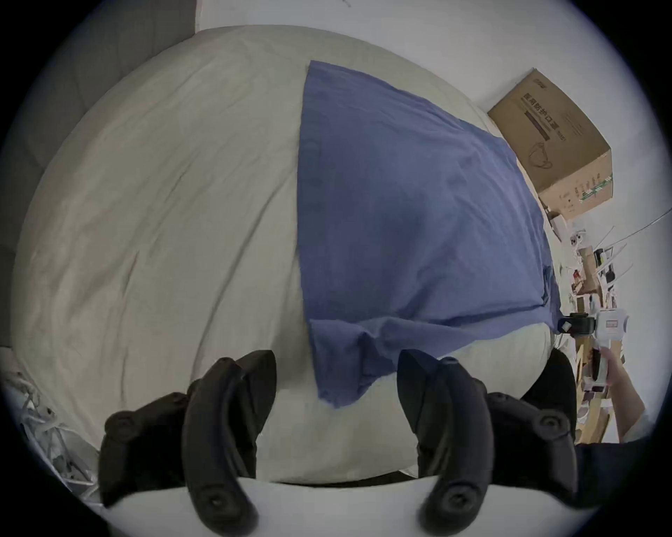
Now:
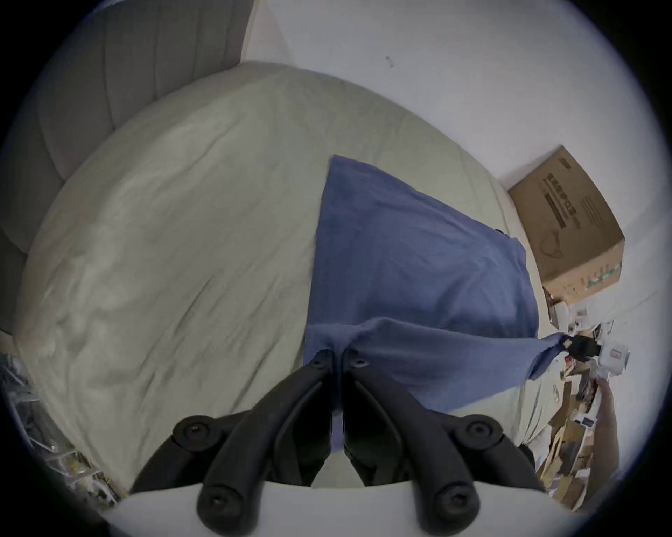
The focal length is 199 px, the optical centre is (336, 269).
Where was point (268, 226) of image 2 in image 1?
[258, 105]
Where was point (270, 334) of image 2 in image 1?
[273, 176]
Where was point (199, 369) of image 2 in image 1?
[189, 228]
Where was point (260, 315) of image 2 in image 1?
[260, 162]
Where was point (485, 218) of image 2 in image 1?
[468, 122]
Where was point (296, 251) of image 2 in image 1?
[290, 117]
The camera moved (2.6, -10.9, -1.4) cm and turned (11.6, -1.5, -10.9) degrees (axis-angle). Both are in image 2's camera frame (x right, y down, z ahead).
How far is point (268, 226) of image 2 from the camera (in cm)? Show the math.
Same point in image 1: (258, 105)
Lens distortion: too large to triangulate
Depth by eye ≈ 20.8 cm
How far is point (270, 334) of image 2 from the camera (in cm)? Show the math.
Same point in image 1: (273, 176)
Lens distortion: too large to triangulate
Depth by eye ≈ 16.6 cm
